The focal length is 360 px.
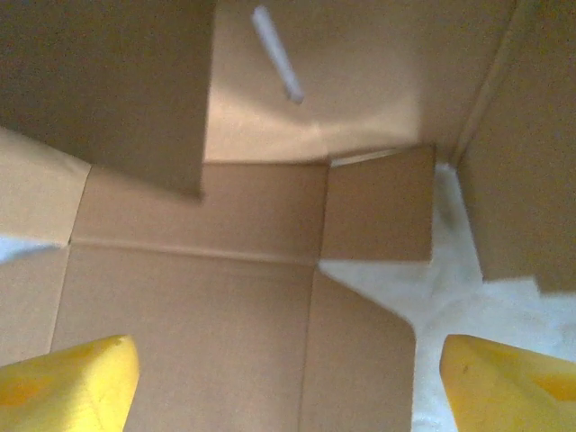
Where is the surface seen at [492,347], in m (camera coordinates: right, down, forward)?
(0.047, 0.030, 0.081)

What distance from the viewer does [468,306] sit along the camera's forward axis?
0.14 metres

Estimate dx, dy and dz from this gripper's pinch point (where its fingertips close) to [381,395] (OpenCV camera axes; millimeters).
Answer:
(37, 37, 51)

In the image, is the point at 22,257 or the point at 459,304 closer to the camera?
the point at 459,304

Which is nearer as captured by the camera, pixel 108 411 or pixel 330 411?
pixel 108 411

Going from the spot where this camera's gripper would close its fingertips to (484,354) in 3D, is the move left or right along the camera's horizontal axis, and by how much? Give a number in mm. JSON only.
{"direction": "right", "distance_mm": 43}

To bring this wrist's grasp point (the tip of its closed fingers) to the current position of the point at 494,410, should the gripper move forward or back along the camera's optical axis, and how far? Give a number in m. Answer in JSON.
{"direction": "back", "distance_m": 0.021}

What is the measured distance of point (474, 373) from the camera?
79 mm

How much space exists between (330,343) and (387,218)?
60 millimetres

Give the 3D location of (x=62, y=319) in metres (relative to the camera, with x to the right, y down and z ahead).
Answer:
(-0.126, 0.056, 0.195)

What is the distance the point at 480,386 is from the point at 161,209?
16.3cm

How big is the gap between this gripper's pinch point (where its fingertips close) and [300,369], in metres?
0.07

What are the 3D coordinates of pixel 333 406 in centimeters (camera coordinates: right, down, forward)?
(1.9, 7.9, 14.8)

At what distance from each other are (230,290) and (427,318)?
0.09 m

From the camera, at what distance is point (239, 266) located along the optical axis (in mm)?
171

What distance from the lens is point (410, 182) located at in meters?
0.15

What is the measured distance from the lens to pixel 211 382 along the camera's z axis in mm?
165

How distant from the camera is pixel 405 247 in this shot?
150 millimetres

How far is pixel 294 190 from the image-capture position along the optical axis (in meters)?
0.17

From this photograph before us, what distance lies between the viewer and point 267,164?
0.583 ft

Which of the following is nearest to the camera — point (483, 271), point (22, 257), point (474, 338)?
point (474, 338)

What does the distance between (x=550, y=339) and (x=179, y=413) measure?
0.16 metres

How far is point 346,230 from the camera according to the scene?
0.16m

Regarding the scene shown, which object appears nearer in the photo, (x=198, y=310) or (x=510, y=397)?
(x=510, y=397)

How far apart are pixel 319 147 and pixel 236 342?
0.10 meters

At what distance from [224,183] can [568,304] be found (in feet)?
0.51

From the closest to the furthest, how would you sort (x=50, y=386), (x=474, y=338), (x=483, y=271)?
(x=50, y=386) < (x=474, y=338) < (x=483, y=271)
